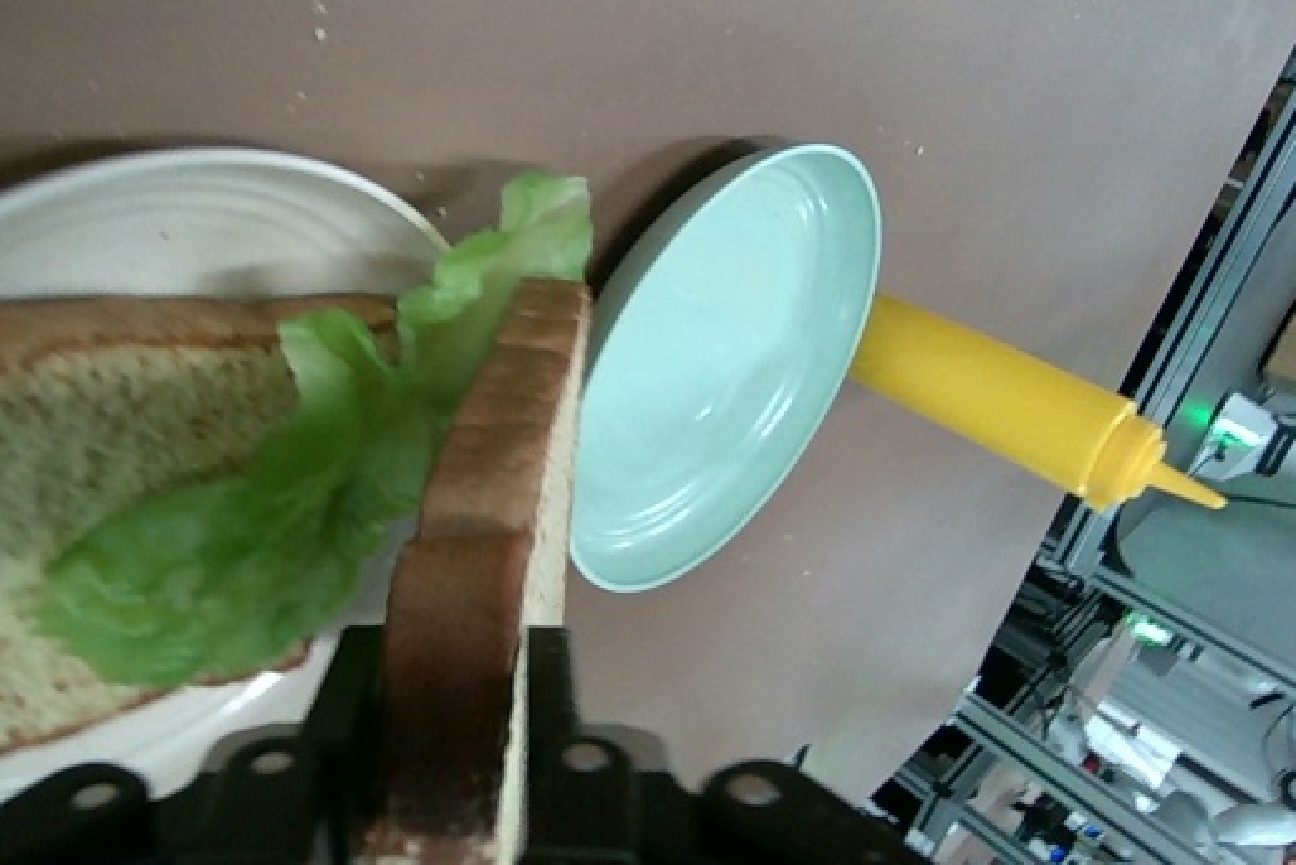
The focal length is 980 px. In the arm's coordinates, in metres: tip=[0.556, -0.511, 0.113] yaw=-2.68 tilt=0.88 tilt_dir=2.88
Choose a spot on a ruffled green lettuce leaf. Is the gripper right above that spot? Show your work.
Ruffled green lettuce leaf: pixel (268, 503)
Spot straight below the gripper: (183, 404)
Error right in the picture ~ 0.007 m
Error up in the picture ~ -0.026 m
Picture right, in the arm's axes = (cos(yaw), sin(yaw)) = (cos(-2.68), sin(-2.68)) = (-0.895, -0.445)
Picture up, in the arm's axes = (-sin(yaw), cos(yaw)) = (0.445, -0.895)
Move = error right * picture right + error up * picture up = 0.007 * (-0.895, -0.445) + (-0.026) * (0.445, -0.895) = (-0.018, 0.020) m
Goal = tip + move = (0.556, -0.511) + (-0.018, 0.020) = (0.538, -0.491) m
Length of the move = sqrt((-0.018)**2 + 0.020**2) = 0.027 m
Lined up (within 0.02 m)? 0.027 >= 0.02, so no
